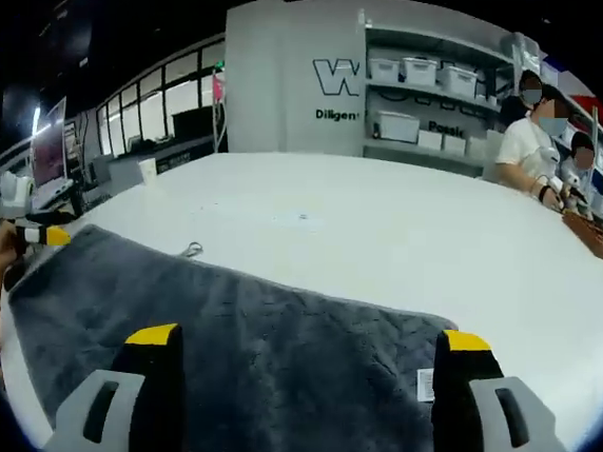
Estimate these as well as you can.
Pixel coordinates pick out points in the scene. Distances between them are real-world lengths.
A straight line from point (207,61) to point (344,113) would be 261.4 cm long.
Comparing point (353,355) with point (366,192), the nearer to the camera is point (353,355).
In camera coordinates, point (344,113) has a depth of 225.6 cm.
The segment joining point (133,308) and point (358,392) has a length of 24.6 cm.
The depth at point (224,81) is 224.3 cm.
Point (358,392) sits 12.7 cm from the camera.
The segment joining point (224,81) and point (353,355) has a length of 300.9 cm.
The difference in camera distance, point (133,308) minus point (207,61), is -256.7 cm.
